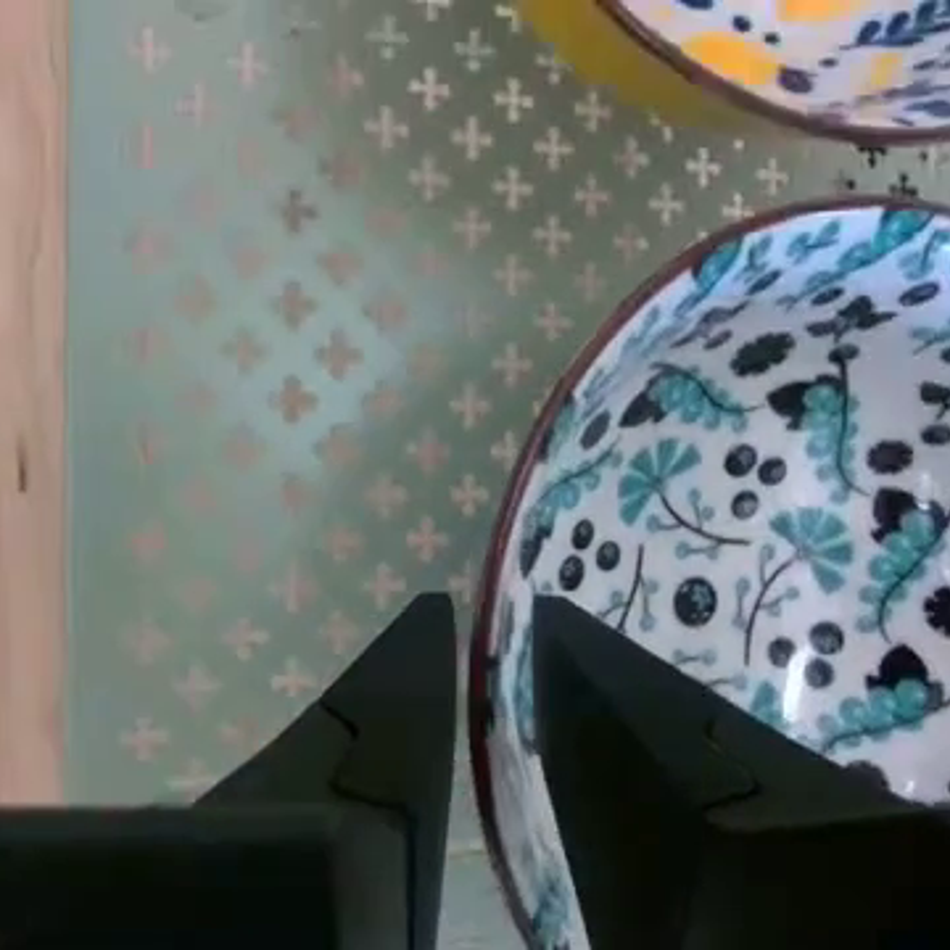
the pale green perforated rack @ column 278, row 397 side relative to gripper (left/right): Left.
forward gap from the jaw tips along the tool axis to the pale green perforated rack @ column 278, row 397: 4.7cm.
